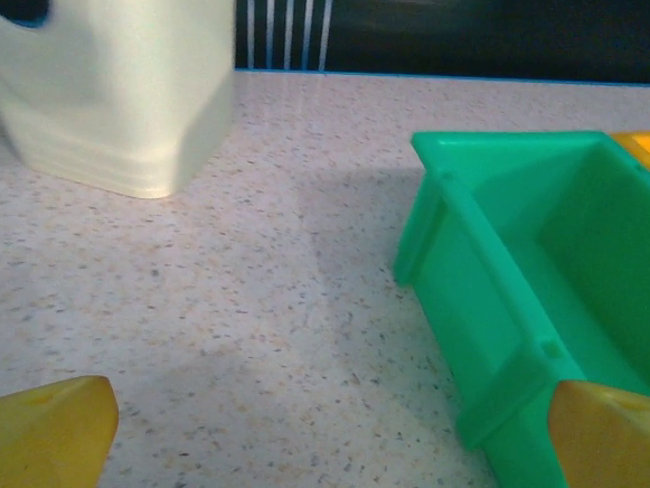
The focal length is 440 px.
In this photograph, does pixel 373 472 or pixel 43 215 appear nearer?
pixel 373 472

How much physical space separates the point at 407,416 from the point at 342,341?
4.7 cm

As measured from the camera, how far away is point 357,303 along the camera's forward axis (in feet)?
0.79

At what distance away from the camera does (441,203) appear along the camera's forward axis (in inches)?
7.73

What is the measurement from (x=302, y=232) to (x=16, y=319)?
0.16 metres

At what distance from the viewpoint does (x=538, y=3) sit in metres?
0.45

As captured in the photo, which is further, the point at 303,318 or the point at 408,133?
the point at 408,133

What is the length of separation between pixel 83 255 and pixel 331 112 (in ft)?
0.76

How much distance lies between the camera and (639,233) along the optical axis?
21.8cm

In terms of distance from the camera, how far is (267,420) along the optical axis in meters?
0.19

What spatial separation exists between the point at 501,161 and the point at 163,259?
19.3 cm

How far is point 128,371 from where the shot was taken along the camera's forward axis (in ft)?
0.65

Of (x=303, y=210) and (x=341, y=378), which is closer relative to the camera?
(x=341, y=378)

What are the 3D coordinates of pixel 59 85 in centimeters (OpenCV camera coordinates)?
(-14.1, -8.4, 22.9)

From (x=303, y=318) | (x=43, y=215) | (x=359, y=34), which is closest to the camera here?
(x=303, y=318)

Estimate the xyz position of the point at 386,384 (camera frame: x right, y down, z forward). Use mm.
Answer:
(29, 67, 208)

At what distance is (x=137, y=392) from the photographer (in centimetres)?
19.0

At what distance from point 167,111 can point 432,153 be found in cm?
14.9

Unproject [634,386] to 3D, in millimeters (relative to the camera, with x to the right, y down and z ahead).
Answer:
(157, 72, 219)

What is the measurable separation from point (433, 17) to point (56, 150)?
1.220 feet

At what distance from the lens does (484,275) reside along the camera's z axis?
17.5 centimetres

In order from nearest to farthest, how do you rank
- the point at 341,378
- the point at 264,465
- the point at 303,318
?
the point at 264,465
the point at 341,378
the point at 303,318

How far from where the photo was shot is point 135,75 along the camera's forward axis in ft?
0.72
